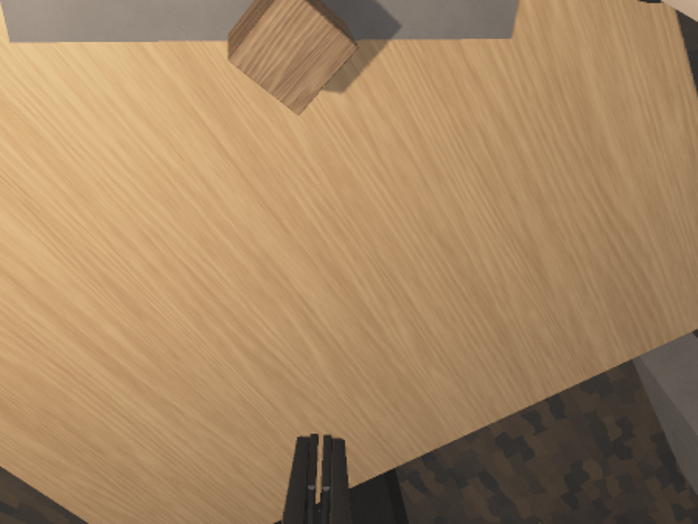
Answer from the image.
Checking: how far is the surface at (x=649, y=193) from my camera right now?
572 mm
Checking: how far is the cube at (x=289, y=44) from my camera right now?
392 mm
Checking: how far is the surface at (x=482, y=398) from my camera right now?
693 mm
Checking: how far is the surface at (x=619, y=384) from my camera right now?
1959 mm
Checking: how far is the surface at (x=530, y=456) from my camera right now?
2100 mm
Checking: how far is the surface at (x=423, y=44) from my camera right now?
466 mm
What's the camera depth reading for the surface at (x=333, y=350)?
623 mm
